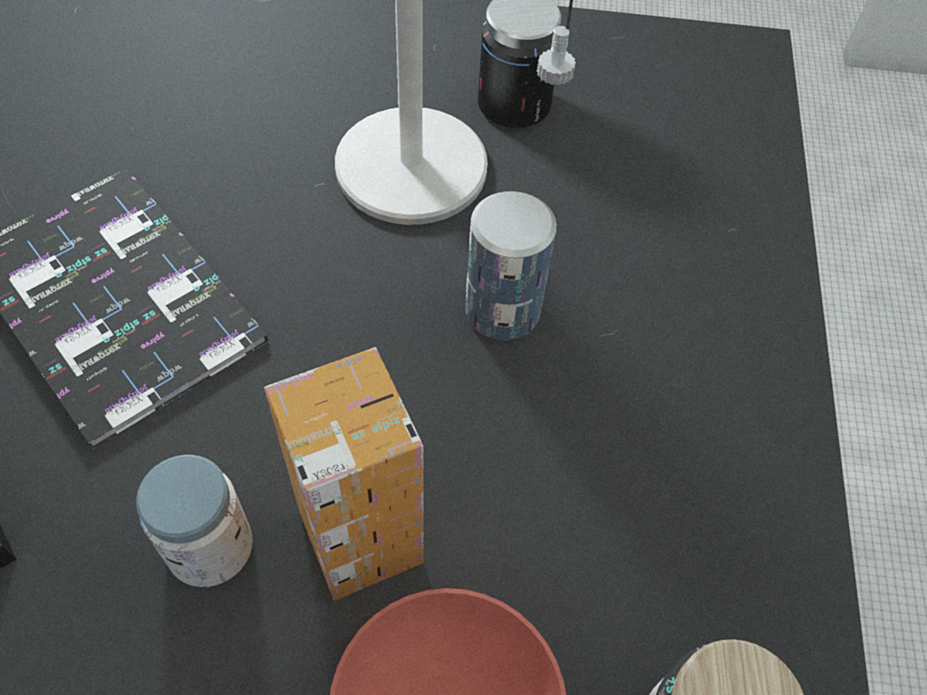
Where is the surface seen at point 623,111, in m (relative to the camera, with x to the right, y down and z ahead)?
(0.164, -0.243, 0.952)

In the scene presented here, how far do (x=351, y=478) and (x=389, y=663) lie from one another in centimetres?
18.5

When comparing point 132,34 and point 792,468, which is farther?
point 132,34

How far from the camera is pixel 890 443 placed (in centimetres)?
181.4

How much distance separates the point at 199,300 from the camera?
0.792 metres

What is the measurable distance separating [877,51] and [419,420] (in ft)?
6.910

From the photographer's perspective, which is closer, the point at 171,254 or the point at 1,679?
the point at 1,679

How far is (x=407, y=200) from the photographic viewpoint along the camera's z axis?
2.815 ft

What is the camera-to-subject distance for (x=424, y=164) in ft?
2.897

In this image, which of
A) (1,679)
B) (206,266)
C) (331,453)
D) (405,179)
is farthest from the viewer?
(405,179)

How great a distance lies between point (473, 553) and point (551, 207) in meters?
0.351

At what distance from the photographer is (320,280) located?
2.697 ft

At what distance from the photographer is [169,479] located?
609 millimetres

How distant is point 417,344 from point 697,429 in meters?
0.243

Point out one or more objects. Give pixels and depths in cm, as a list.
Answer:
- bolt (557, 59): 71.6 cm
- can (508, 264): 70.2 cm

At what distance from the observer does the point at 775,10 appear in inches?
99.34

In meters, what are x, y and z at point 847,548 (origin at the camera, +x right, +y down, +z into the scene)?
(0.293, 0.153, 0.705)

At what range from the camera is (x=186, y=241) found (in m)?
0.826
